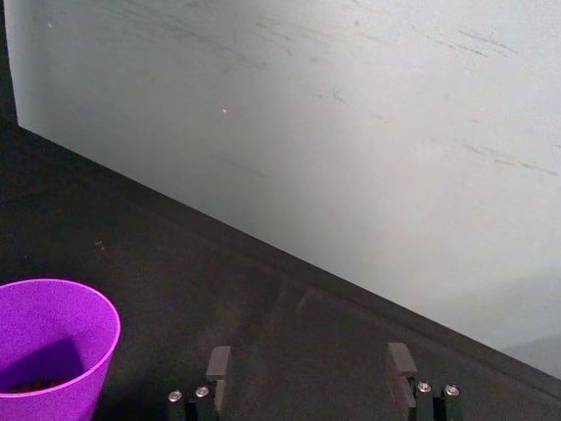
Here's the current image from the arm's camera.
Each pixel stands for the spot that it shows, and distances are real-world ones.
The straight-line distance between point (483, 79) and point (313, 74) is 26 centimeters.
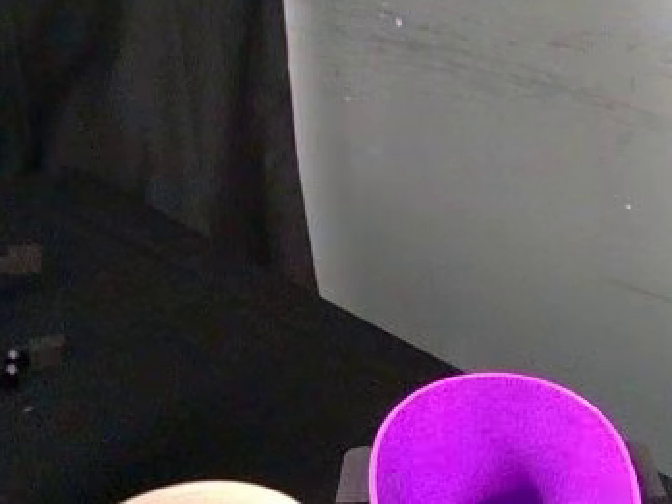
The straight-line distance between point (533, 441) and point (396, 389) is 41 centimeters.
